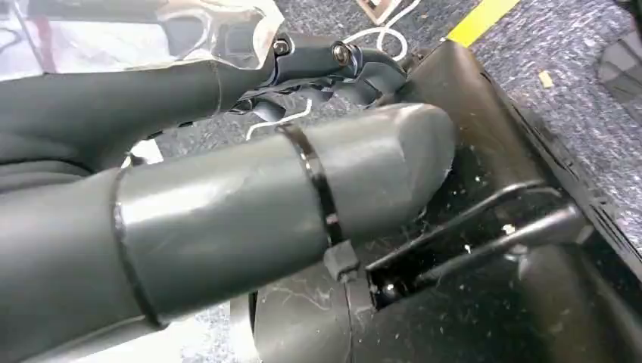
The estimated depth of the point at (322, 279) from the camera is 10 cm.
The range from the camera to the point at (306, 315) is 10 cm.
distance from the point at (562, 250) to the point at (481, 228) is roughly 2 cm
